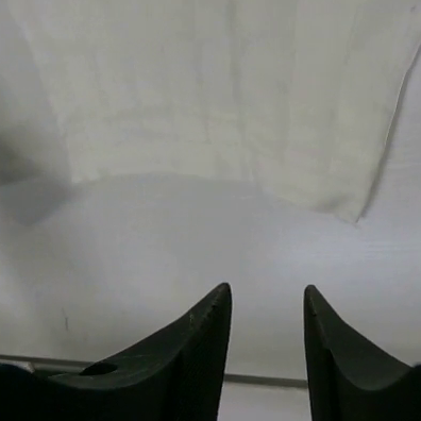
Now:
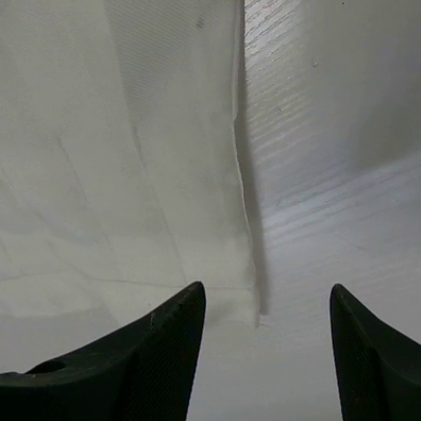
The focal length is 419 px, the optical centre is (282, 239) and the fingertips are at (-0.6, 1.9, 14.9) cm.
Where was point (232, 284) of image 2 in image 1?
[357, 181]
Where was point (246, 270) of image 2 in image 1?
[370, 172]
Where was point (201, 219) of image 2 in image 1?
[359, 126]
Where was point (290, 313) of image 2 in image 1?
[381, 220]
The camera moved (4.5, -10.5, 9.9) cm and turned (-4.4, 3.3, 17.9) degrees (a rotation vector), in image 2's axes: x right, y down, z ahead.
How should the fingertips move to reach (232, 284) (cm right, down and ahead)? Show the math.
Same point in image 1: (357, 181)
Lens distortion: small
Without the rotation = (357, 181) rotated by (4.4, -3.3, -17.9) degrees = (307, 132)
Shift in y = 132 - 284 = -152 px
Pixels from centre = 132 - 239 = -107 px
Depth = (focal length * move down - pixels from centre * move ahead) / shift = (419 * (-10.5) - (-107) * 9.9) / (-152) = (-4399.5 - (-1059.3)) / (-152) = -3340.2 / (-152) = 22.0 cm
Right of the camera = (x - centre x) * depth / focal length = (232 - 282) * 22.0 / 419 = -2.6 cm
Down from the camera = (y - centre y) * depth / focal length = (284 - 239) * 22.0 / 419 = 2.4 cm
From the fingertips = (right, down, depth) - fingertips = (-2.6, 2.4, 22.0) - (-0.6, 1.9, 14.9) = (-2.0, 0.5, 7.1) cm
Between the fingers? no
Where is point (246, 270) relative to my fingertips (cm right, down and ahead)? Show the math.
Same point in image 1: (370, 172)
Lens distortion: small
Without the rotation = (370, 172) rotated by (4.4, -3.3, -17.9) degrees = (317, 119)
Shift in y = 119 - 270 = -151 px
Pixels from centre = 119 - 239 = -120 px
Depth = (focal length * move down - pixels from centre * move ahead) / shift = (419 * (-10.5) - (-120) * 9.9) / (-151) = (-4399.5 - (-1188)) / (-151) = -3211.5 / (-151) = 21.3 cm
Right of the camera = (x - centre x) * depth / focal length = (246 - 282) * 21.3 / 419 = -1.8 cm
Down from the camera = (y - centre y) * depth / focal length = (270 - 239) * 21.3 / 419 = 1.6 cm
From the fingertips = (right, down, depth) - fingertips = (-1.8, 1.6, 21.3) - (-0.6, 1.9, 14.9) = (-1.2, -0.3, 6.4) cm
Between the fingers? no
